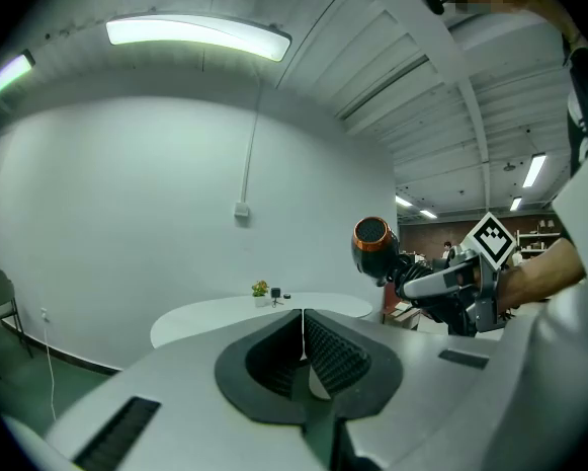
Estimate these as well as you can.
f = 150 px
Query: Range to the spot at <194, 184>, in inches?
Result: 33.8 in.
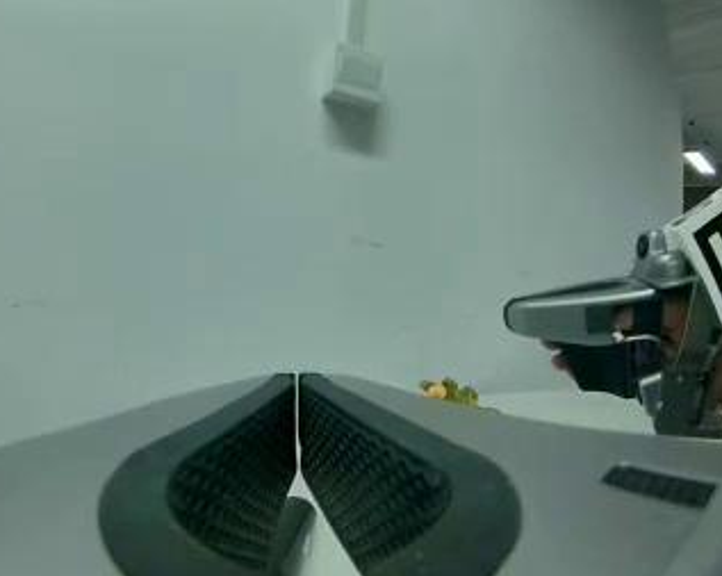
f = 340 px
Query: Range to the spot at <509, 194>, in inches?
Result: 28.1 in.
